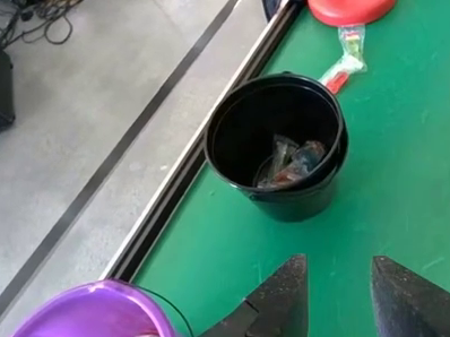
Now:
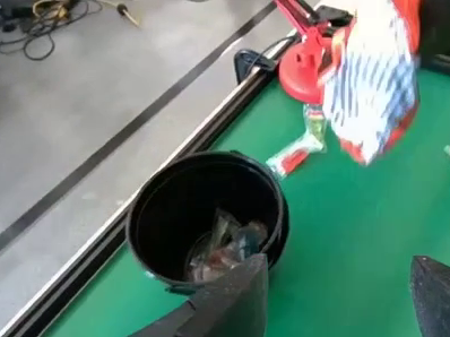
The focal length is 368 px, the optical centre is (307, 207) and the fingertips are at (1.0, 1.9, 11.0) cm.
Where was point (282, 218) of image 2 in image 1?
[341, 130]
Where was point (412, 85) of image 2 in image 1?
out of view
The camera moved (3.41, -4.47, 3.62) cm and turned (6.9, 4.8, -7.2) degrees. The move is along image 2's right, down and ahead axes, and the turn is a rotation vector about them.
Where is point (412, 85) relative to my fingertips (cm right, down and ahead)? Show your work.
Same point in image 1: out of view, so can't triangulate
Depth ≈ 9.2 cm
Right of the camera = (x − centre x) × depth / focal length = (412 − 307) × 9.2 / 368 = 2.6 cm
Down from the camera = (y − centre y) × depth / focal length = (85 − 207) × 9.2 / 368 = -3.0 cm
From the fingertips = (right, down, depth) − fingertips = (2.6, -3.0, 9.2) − (1.0, 1.9, 11.0) = (1.6, -4.9, -1.8) cm
Between the fingers? no
